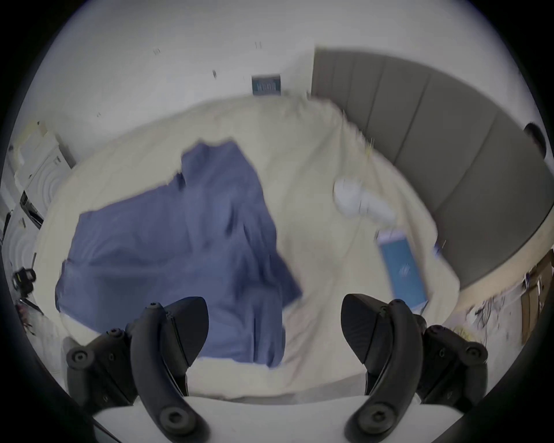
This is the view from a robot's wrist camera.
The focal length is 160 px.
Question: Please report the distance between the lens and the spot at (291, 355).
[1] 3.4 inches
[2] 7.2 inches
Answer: 2

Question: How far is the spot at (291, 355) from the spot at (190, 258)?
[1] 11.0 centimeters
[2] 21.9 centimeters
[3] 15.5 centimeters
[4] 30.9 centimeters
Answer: 2

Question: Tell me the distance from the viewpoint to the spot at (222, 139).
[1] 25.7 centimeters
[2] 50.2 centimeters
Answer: 2

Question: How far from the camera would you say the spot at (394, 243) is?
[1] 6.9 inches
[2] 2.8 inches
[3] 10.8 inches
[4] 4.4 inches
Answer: 3

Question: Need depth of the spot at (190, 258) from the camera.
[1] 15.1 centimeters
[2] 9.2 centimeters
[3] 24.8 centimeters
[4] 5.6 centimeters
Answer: 3

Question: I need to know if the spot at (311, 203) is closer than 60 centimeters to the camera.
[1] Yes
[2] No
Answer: 1

